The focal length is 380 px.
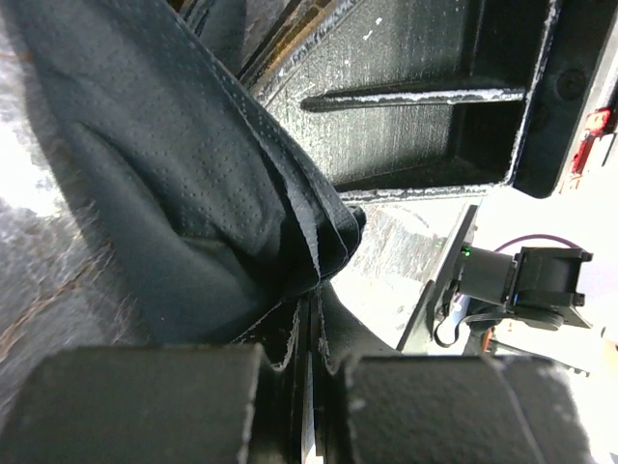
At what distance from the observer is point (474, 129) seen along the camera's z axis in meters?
0.096

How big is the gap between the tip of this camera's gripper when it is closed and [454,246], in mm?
359

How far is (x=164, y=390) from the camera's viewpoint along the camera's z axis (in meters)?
0.032

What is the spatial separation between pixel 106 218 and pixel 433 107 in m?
0.079

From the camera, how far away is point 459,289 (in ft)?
1.517

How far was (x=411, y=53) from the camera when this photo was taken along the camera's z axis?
0.275ft

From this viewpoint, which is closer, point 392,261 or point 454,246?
point 392,261

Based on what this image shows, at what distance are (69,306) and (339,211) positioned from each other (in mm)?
64

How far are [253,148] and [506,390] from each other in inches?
2.61

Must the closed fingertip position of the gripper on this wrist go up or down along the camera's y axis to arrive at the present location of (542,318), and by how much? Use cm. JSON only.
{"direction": "down", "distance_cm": 7.1}

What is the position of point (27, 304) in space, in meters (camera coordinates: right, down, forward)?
(-0.054, 0.013, 0.071)

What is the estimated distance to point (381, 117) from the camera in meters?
0.089

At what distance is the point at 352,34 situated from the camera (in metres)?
0.077

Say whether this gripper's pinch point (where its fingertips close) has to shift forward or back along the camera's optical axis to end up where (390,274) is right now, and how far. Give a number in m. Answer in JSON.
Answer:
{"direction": "forward", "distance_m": 0.121}

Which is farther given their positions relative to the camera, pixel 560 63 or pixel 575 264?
pixel 575 264

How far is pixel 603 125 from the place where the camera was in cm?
8.4

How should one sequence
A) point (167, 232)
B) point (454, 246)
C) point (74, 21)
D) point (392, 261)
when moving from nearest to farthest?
point (74, 21)
point (167, 232)
point (392, 261)
point (454, 246)

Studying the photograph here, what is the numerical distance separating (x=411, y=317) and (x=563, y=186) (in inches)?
11.50

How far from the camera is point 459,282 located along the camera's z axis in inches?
18.01

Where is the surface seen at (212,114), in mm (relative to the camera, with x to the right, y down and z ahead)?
(-21, -25, 79)

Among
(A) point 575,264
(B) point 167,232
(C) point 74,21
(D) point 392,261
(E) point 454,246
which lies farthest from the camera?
(E) point 454,246

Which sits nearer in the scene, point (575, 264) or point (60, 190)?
point (60, 190)

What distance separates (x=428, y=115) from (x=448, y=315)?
0.397 meters

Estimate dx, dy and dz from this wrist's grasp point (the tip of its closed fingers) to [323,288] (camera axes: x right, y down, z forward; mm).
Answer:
(5, -1, -26)

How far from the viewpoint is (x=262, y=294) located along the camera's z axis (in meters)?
0.106

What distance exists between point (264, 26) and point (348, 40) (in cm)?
3.9

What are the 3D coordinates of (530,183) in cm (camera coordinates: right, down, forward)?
(5.3, -1.2, 9.1)
